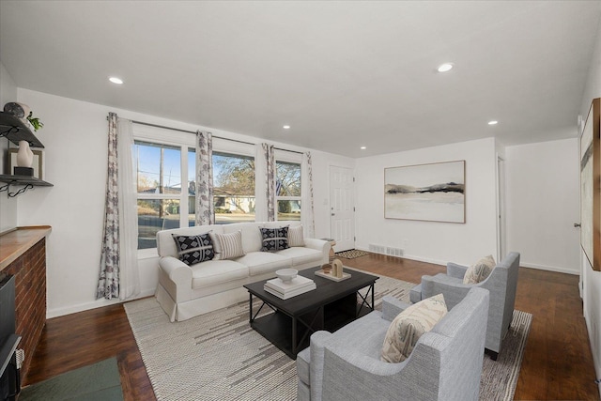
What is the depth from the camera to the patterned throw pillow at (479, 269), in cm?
211.7
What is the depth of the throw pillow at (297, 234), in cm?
415.2
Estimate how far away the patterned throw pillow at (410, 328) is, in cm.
112.3
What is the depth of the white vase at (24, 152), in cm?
216.4
